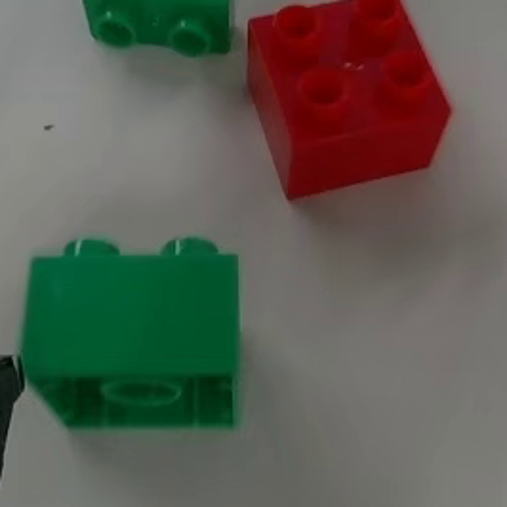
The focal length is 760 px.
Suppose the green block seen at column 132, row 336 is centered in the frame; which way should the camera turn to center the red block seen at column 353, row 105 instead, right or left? right
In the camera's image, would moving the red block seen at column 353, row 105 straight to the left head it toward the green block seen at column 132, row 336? yes
